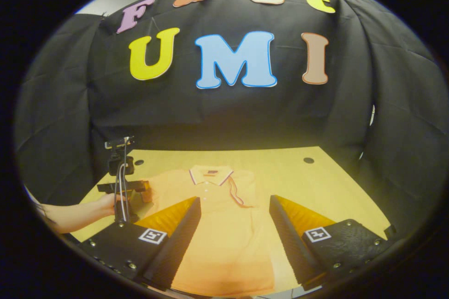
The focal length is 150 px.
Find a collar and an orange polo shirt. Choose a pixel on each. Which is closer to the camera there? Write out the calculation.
Collar: at (214, 175), depth ≈ 54.3 cm
Orange polo shirt: at (235, 247), depth ≈ 26.9 cm
Compare the depths: 26.9 < 54.3
Closer: orange polo shirt
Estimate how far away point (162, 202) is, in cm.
39.0
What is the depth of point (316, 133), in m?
0.718
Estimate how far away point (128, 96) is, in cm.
62.1
